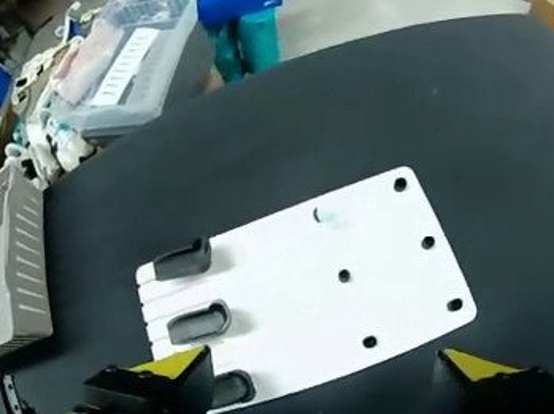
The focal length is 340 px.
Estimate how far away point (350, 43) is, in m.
0.391
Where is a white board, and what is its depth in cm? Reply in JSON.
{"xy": [297, 330], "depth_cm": 27.8}
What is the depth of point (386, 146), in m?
0.336
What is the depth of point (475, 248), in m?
0.295
